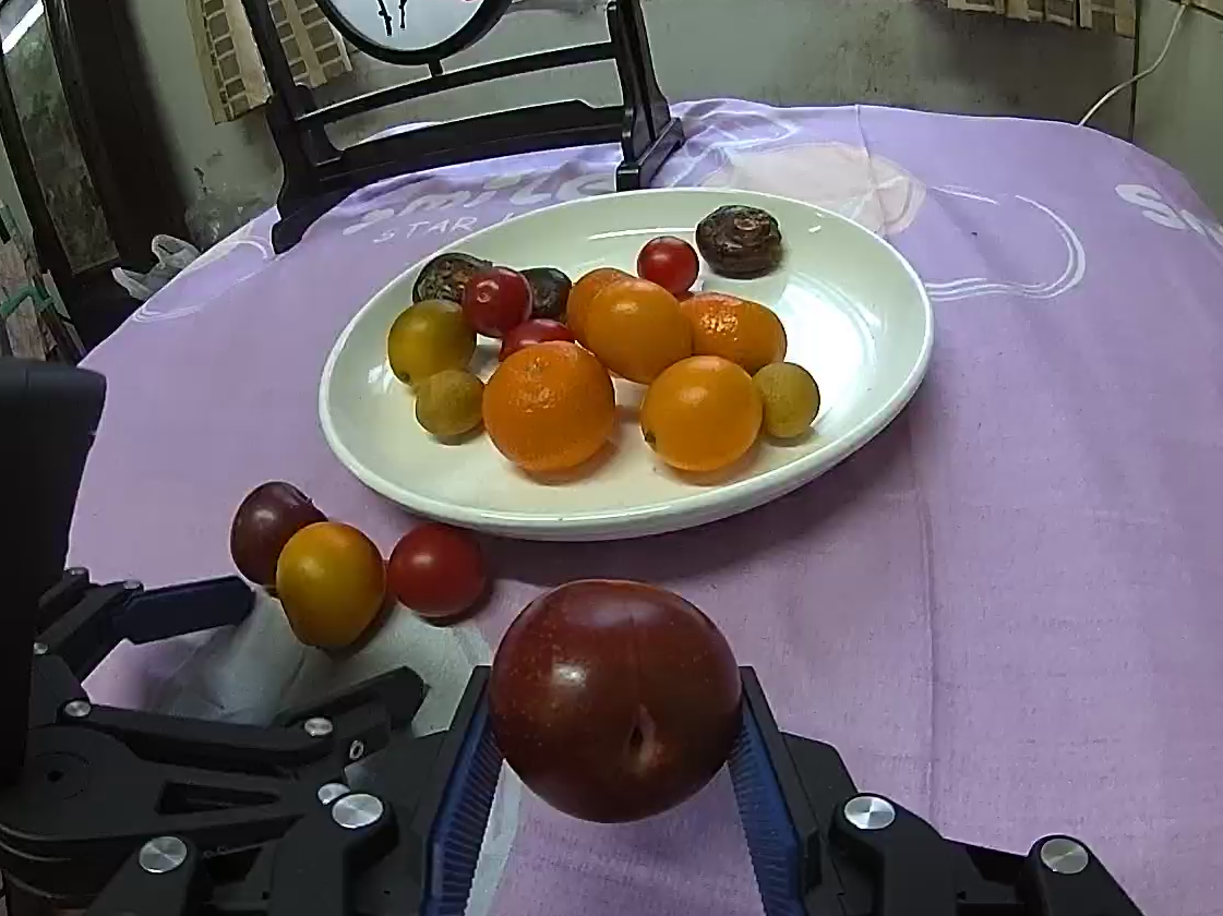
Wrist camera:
Prompt: The white plate at <858, 315> should sit in the middle of the final image. Trimming is not allowed, only adding canvas: which side, left or right?
Response: right

Prompt: If air were blown at the purple printed cloth at <1130, 591> from the outside inward toward the photo's middle, which way would the purple printed cloth at <1130, 591> be pushed, left or right?
Response: left

